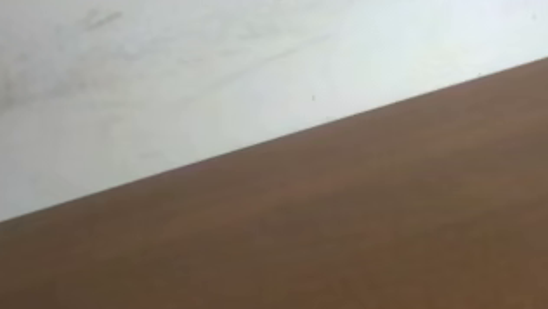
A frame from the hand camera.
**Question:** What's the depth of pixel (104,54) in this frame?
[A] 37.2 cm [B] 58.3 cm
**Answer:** B

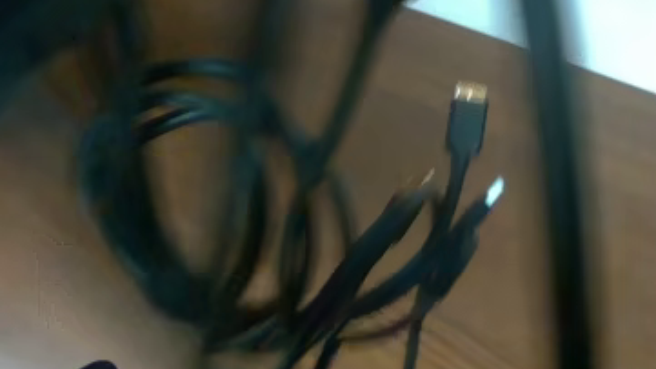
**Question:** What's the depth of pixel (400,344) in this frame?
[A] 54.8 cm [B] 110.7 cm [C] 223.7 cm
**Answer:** A

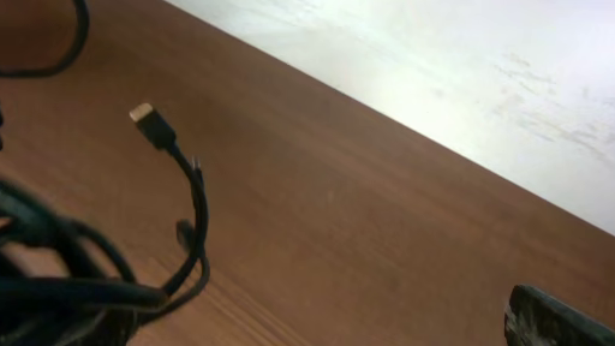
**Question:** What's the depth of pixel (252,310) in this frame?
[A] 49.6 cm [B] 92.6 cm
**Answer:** A

